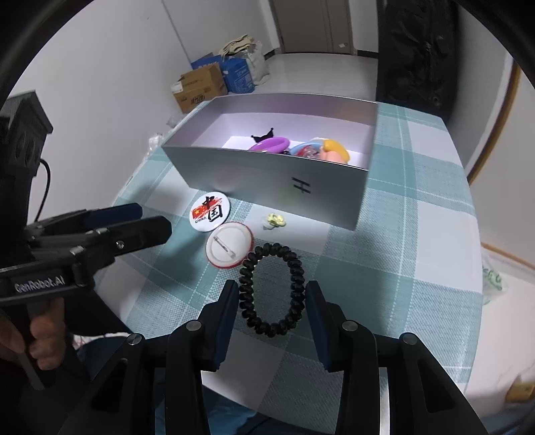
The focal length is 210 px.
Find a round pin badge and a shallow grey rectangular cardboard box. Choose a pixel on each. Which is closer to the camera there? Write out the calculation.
Round pin badge: at (209, 212), depth ≈ 18.5 cm
Shallow grey rectangular cardboard box: at (322, 191), depth ≈ 13.0 cm
Compare the depths: 13.0 < 18.5
Closer: shallow grey rectangular cardboard box
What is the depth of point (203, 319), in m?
0.082
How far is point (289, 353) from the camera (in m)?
0.118
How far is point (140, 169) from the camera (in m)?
0.267
